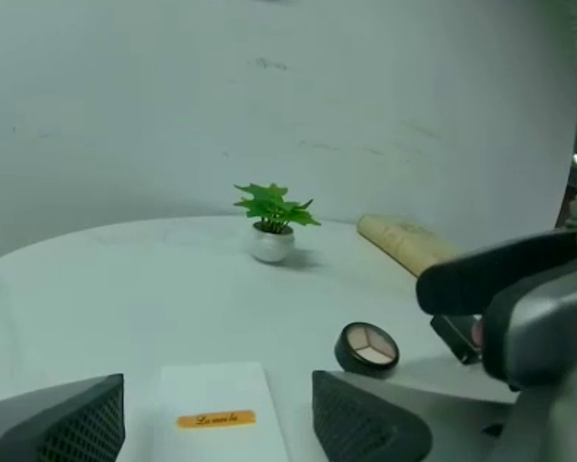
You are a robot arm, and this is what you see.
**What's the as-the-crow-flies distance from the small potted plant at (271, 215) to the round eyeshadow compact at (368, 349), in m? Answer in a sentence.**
Measured in 3D, the distance from the small potted plant at (271, 215) to the round eyeshadow compact at (368, 349) is 0.17 meters.

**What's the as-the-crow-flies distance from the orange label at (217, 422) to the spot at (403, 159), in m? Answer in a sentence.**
Measured in 3D, the distance from the orange label at (217, 422) to the spot at (403, 159) is 0.65 meters.

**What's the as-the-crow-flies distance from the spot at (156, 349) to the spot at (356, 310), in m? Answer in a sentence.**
Measured in 3D, the distance from the spot at (156, 349) to the spot at (356, 310) is 0.20 meters.

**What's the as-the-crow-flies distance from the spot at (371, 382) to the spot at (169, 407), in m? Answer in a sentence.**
Measured in 3D, the distance from the spot at (371, 382) to the spot at (169, 407) is 0.11 meters.

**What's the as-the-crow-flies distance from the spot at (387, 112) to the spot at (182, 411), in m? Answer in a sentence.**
Measured in 3D, the distance from the spot at (387, 112) to the spot at (182, 411) is 0.65 meters.

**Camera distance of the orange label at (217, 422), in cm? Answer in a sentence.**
The camera is separated from the orange label at (217, 422) by 9 centimeters.

